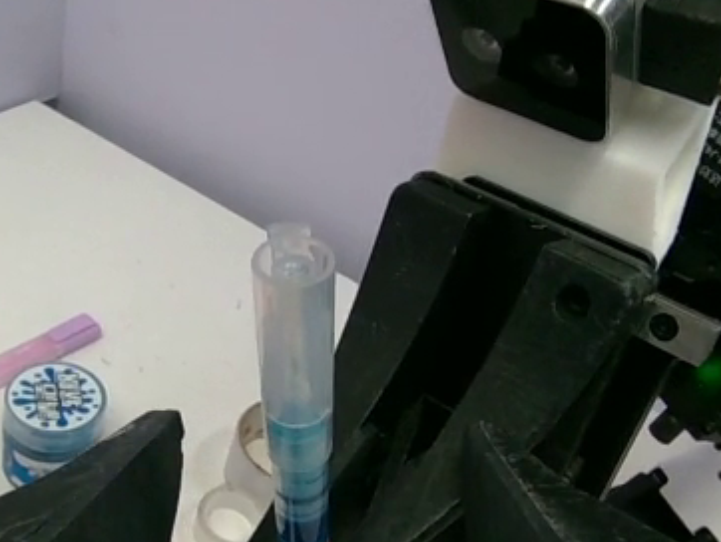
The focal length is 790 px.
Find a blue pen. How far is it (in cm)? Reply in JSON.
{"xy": [293, 266], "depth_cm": 10.5}
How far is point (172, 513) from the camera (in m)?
0.14
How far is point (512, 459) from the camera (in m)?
0.12
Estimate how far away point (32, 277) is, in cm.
67.9
